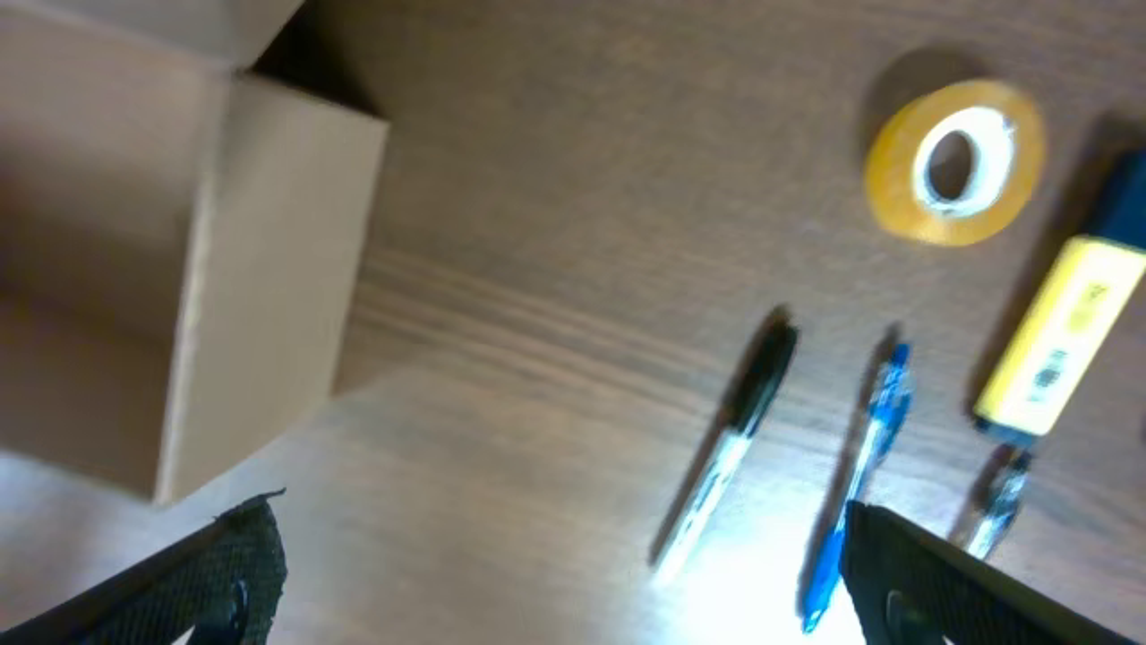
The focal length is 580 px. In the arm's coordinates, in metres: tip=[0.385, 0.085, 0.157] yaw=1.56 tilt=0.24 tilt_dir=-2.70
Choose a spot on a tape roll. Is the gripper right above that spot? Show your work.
Tape roll: at (976, 108)
Going straight down, the gripper lands at: (610, 322)
Offset right in the picture ≈ 0.128 m
Offset up in the picture ≈ 0.085 m
Picture right, in the arm's axes = (cos(yaw), sin(yaw)) = (cos(1.56), sin(1.56)) = (0.011, 1.000)
Picture up, in the arm's axes = (-sin(yaw), cos(yaw)) = (-1.000, 0.011)
Move = offset right × picture right + offset up × picture up = 0.128 × (0.011, 1.000) + 0.085 × (-1.000, 0.011) = (-0.084, 0.129) m
New position = tip + move = (0.385, 0.085) + (-0.084, 0.129) = (0.301, 0.214) m
Length of the move = √((-0.084)² + 0.129²) = 0.154 m
Lined up (within 0.02 m)? 0.154 ≥ 0.02, so no
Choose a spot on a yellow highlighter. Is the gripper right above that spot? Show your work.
Yellow highlighter: at (1100, 266)
Going straight down, the gripper lands at: (610, 322)
Offset right in the picture ≈ 0.180 m
Offset up in the picture ≈ 0.030 m
Picture right, in the arm's axes = (cos(yaw), sin(yaw)) = (cos(1.56), sin(1.56)) = (0.011, 1.000)
Picture up, in the arm's axes = (-sin(yaw), cos(yaw)) = (-1.000, 0.011)
Move = offset right × picture right + offset up × picture up = 0.180 × (0.011, 1.000) + 0.030 × (-1.000, 0.011) = (-0.028, 0.180) m
New position = tip + move = (0.385, 0.085) + (-0.028, 0.180) = (0.357, 0.265) m
Length of the move = √((-0.028)² + 0.180²) = 0.182 m
Lined up (within 0.02 m)? 0.182 ≥ 0.02, so no
